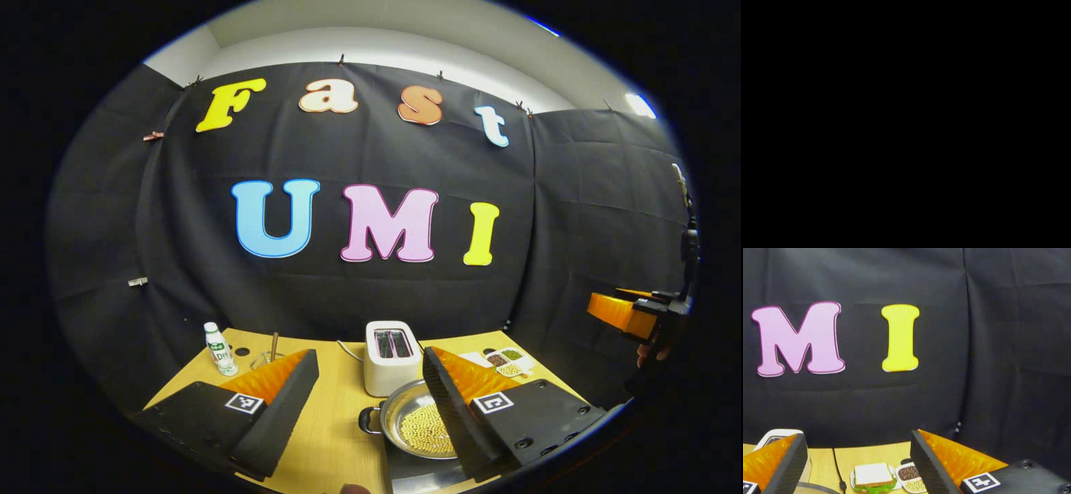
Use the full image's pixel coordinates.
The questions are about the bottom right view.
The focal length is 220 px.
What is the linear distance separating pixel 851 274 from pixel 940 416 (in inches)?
33.82

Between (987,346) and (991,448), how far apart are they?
560 mm

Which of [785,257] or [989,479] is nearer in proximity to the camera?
[989,479]

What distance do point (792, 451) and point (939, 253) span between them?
1.086 meters

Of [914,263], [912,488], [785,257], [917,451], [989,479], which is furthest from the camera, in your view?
[914,263]

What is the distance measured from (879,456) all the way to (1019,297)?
0.885m

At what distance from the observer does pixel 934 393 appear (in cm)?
101.4

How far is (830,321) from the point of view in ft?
2.567

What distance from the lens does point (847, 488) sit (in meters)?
0.519

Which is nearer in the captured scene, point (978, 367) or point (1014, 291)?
point (1014, 291)

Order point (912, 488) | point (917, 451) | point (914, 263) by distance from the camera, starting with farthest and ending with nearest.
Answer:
1. point (914, 263)
2. point (912, 488)
3. point (917, 451)

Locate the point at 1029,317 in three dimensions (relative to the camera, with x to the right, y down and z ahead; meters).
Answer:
(0.518, -0.213, 0.739)

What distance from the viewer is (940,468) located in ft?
0.329

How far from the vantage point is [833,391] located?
2.777 ft

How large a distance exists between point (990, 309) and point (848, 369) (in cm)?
70.3

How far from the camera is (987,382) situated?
0.963 m

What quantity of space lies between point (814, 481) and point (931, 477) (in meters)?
0.611

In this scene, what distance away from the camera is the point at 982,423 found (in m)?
0.992

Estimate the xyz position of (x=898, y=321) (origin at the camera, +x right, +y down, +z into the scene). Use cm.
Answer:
(-3.2, -23.8, 87.7)

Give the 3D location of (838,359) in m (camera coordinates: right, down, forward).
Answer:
(-0.274, -0.050, 0.827)

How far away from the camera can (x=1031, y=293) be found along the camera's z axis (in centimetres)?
70.3

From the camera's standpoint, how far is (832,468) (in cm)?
61.9

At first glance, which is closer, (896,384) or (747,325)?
(747,325)
